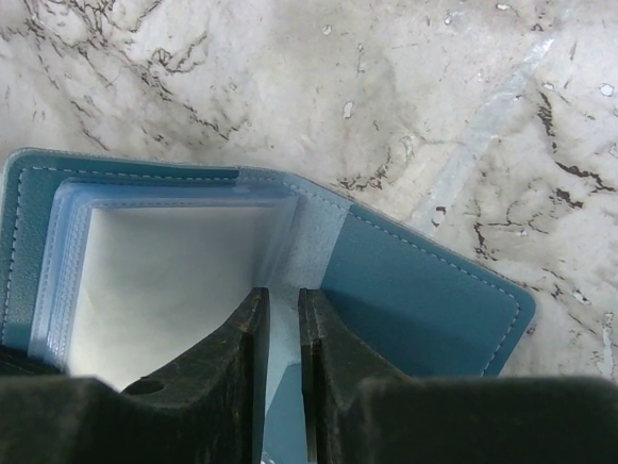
Query: Could you tell me how far apart point (435, 276) and point (333, 328) really are?
Result: Approx. 4.0 centimetres.
Query: I'm trying to tell which is farther from the camera, point (435, 276) or point (202, 115).
Result: Point (202, 115).
Query: Between point (212, 261) and point (202, 115), how far is it?
Result: Approx. 5.8 centimetres.
